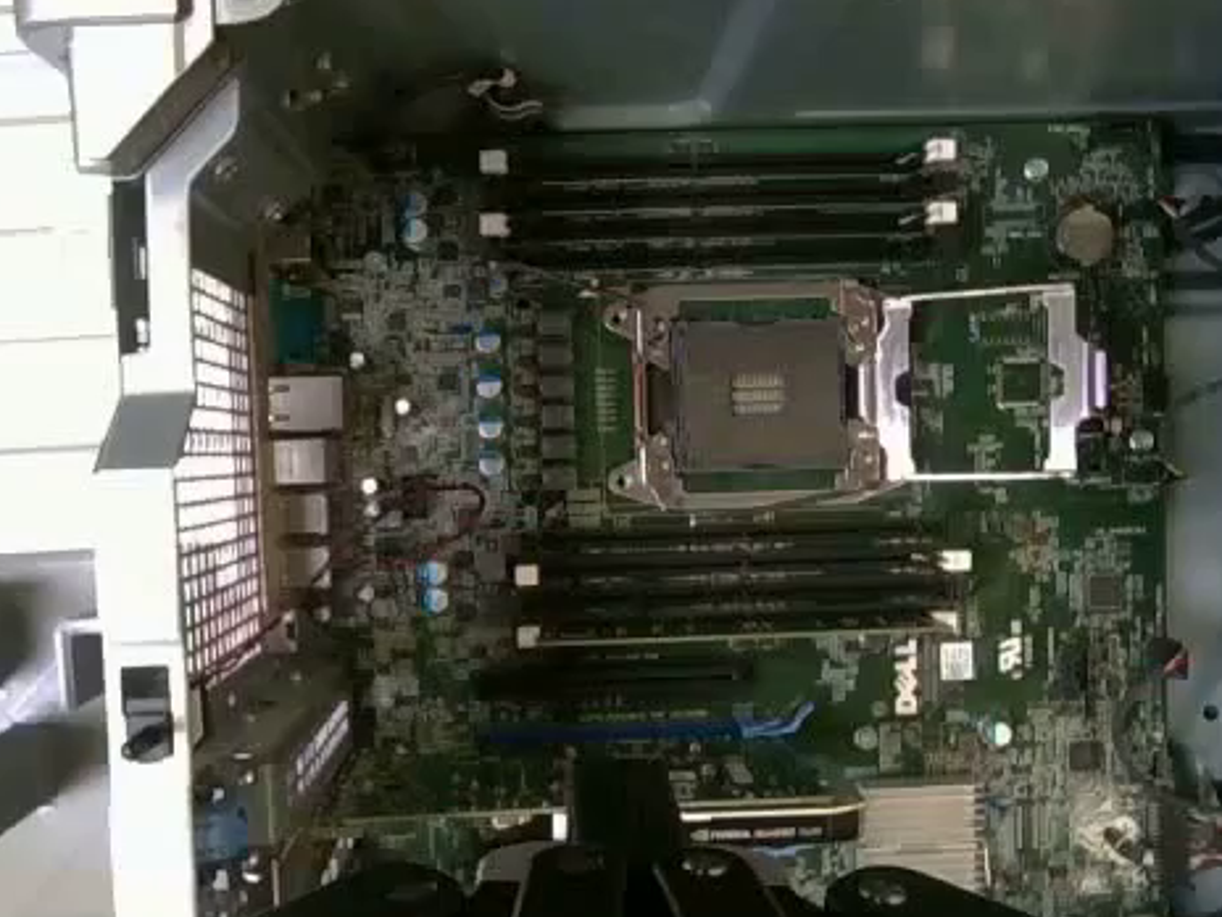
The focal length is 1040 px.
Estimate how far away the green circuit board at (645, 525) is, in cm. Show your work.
Physical size ≈ 28.1 cm
Endpoints: (351, 525), (1162, 525)
Size in pixels = 1162 - 351 = 811 px
Depth = focal length · physical size / size in pixels = 1040 · 28.1 / 811 = 36.0 cm
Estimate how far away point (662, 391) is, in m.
0.355
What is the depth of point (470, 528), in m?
0.354
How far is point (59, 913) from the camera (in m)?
0.378
